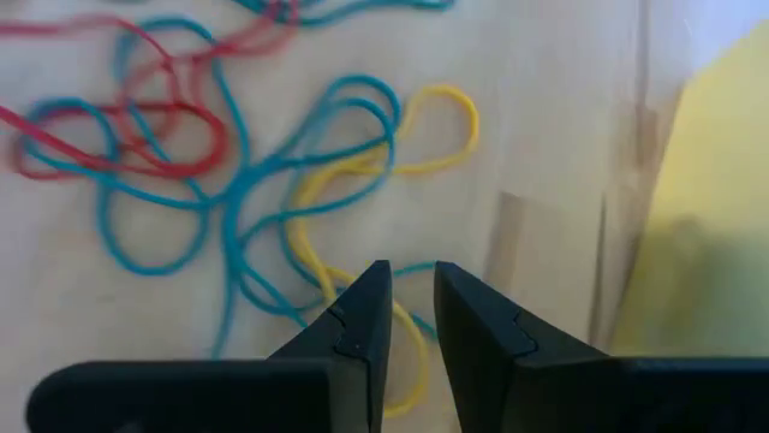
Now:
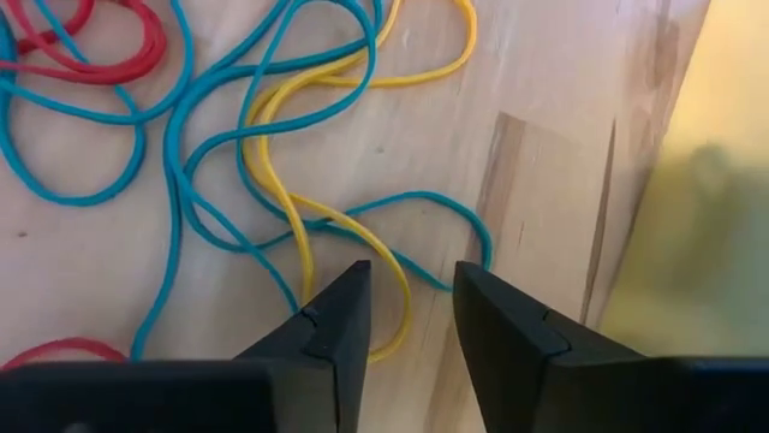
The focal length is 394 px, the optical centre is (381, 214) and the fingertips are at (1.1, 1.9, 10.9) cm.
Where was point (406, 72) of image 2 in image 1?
[421, 160]
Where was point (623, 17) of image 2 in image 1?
[605, 108]
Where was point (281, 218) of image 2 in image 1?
[316, 286]
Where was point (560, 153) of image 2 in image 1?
[556, 224]
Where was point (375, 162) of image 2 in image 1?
[396, 238]
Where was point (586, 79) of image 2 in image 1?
[577, 161]
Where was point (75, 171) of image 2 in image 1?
[152, 247]
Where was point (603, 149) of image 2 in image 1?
[596, 221]
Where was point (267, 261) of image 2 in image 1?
[303, 322]
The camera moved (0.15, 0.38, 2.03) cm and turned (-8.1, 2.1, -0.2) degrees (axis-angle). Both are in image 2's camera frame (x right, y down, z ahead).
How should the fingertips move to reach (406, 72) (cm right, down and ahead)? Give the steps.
Match in image 1: (421, 160)
Lens distortion: small
Without the rotation = (421, 160) rotated by (8.1, -2.1, 0.2) degrees = (408, 102)
Shift in y = 102 − 72 = 30 px
Pixels from centre = 102 − 214 = -112 px
Depth = (focal length × move down − pixels from centre × move ahead) ÷ shift = (394 × 0.38 − (-112) × 2.03) ÷ 30 = (149.72 − (-227.36)) ÷ 30 = 377.08 ÷ 30 = 12.6 cm
Right of the camera = (x − centre x) × depth ÷ focal length = (406 − 381) × 12.6 ÷ 394 = 0.8 cm
Down from the camera = (y − centre y) × depth ÷ focal length = (72 − 214) × 12.6 ÷ 394 = -4.5 cm
From the fingertips = (right, down, depth) − fingertips = (0.8, -4.5, 12.6) − (1.1, 1.9, 10.9) = (-0.3, -6.4, 1.7) cm
If I closed now, would that point be between the fingertips? no
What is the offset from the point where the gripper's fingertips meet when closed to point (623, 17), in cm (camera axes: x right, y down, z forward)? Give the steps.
Match in image 1: (605, 108)
Lens distortion: small
Without the rotation = (605, 108) rotated by (8.1, -2.1, 0.2) degrees = (597, 49)
Shift in y = 49 − 17 = 32 px
Pixels from centre = 49 − 214 = -165 px
Depth = (focal length × move down − pixels from centre × move ahead) ÷ shift = (394 × 0.38 − (-165) × 2.03) ÷ 32 = (149.72 − (-334.95)) ÷ 32 = 484.67 ÷ 32 = 15.1 cm
Right of the camera = (x − centre x) × depth ÷ focal length = (623 − 381) × 15.1 ÷ 394 = 9.3 cm
Down from the camera = (y − centre y) × depth ÷ focal length = (17 − 214) × 15.1 ÷ 394 = -7.5 cm
From the fingertips = (right, down, depth) − fingertips = (9.3, -7.5, 15.1) − (1.1, 1.9, 10.9) = (8.2, -9.4, 4.2) cm
If I closed now, would that point be between the fingertips? no
